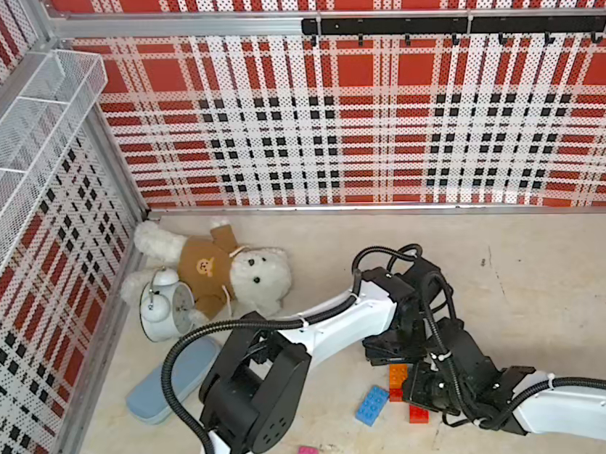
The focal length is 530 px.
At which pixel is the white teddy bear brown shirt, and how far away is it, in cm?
(224, 278), 102.7 cm
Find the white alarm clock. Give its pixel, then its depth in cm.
(166, 310), 92.7 cm
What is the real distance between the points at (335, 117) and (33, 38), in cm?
54.4
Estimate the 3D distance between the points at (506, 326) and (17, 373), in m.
0.85
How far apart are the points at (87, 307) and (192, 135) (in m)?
0.41
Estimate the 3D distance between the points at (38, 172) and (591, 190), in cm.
110.3
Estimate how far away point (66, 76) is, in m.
0.92
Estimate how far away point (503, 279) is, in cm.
111.3
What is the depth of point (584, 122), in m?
1.11
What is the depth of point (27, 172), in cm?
71.0
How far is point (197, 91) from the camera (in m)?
1.04
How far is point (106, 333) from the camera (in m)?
1.06
